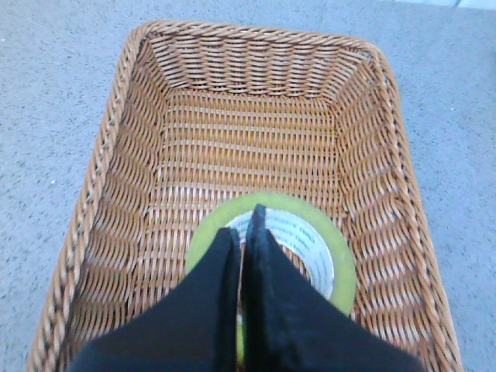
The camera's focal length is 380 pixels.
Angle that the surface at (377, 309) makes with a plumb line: 31°
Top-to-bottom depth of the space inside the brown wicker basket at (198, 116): 5.8cm
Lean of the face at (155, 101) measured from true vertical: 26°
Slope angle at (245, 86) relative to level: 62°
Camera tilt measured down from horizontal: 60°
